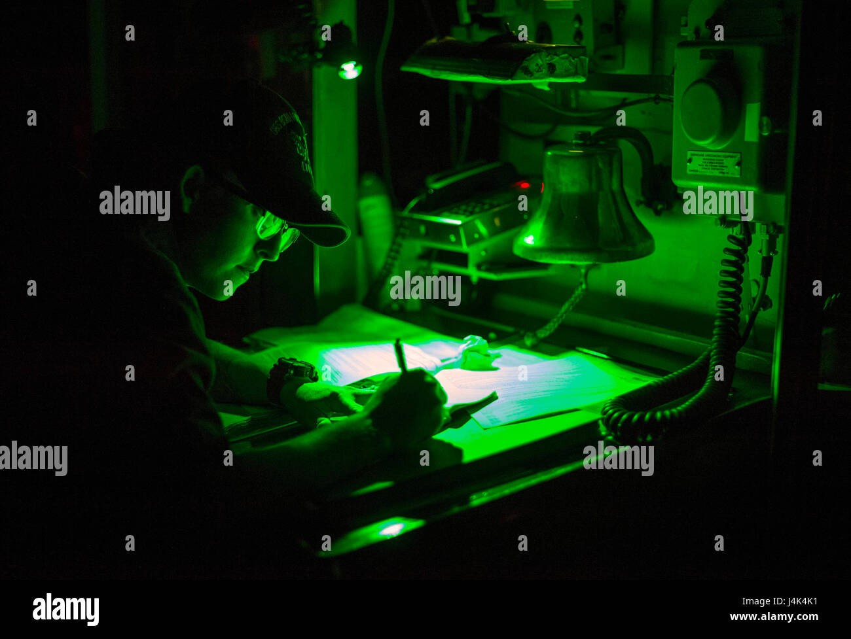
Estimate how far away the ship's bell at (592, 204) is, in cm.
156.8
